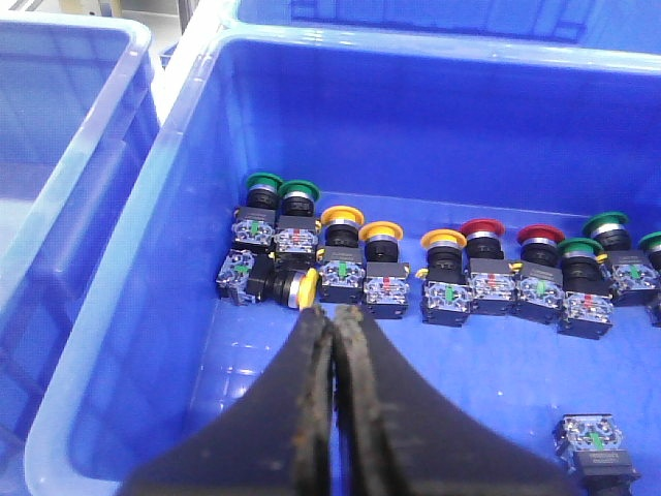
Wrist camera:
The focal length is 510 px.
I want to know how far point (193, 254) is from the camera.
343 millimetres.
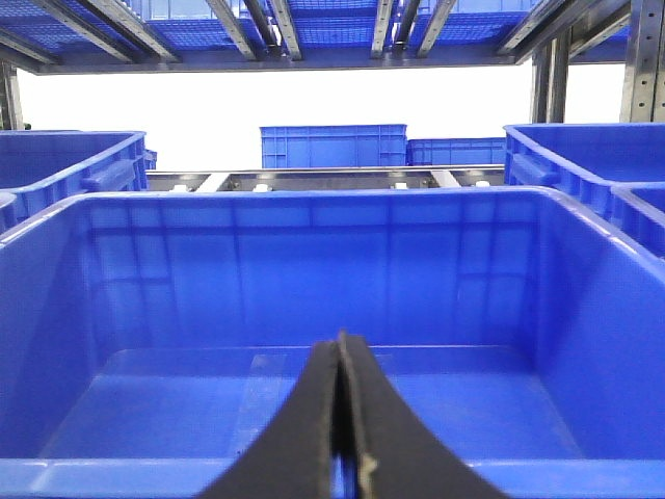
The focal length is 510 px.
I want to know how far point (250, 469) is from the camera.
68 millimetres.
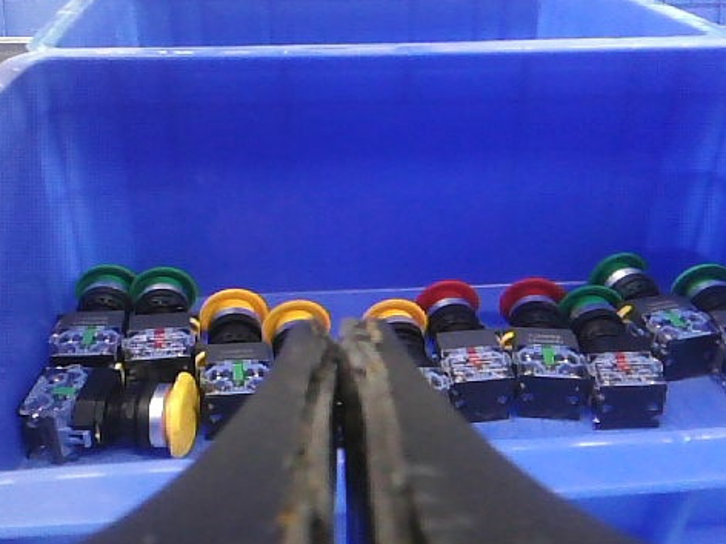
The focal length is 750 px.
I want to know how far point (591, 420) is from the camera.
401 millimetres.
